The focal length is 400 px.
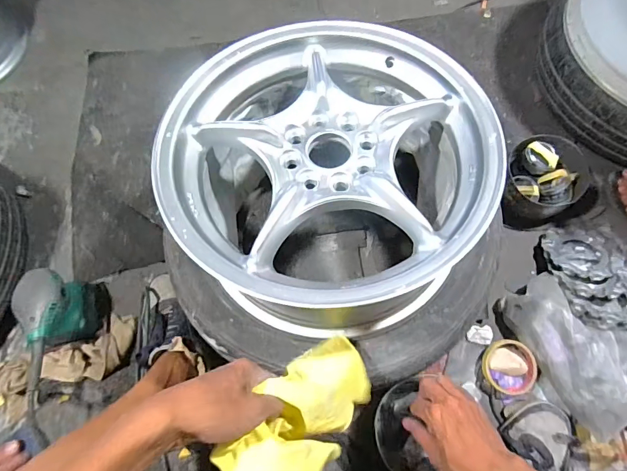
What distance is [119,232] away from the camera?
82.1 centimetres

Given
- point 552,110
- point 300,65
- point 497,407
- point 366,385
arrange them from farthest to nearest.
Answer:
point 552,110, point 497,407, point 300,65, point 366,385

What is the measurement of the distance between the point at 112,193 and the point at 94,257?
14.2 cm

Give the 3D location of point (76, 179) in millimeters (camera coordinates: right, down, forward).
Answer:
(-504, -121, 883)

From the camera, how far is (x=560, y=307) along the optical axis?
0.634 meters

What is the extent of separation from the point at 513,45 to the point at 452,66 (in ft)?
1.915

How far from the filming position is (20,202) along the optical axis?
33.41 inches

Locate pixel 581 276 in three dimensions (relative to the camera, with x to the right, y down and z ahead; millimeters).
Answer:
(474, 72, 667)

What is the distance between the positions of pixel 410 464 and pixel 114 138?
2.845ft

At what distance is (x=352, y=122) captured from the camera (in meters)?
0.512

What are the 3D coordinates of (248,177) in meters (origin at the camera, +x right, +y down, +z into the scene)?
(-0.106, -0.097, 0.665)

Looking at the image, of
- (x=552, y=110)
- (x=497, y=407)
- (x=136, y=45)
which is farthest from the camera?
(x=136, y=45)

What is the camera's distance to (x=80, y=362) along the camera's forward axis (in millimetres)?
723

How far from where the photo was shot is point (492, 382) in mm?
653

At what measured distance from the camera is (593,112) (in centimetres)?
73.6

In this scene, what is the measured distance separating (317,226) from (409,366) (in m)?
0.337

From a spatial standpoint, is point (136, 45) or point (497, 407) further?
point (136, 45)

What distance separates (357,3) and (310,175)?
0.752 m

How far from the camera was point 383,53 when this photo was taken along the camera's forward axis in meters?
0.558

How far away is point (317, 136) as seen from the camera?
0.500 metres

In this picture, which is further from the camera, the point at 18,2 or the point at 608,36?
the point at 18,2

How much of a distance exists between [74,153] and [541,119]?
103.6 cm

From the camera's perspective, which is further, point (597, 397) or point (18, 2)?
point (18, 2)
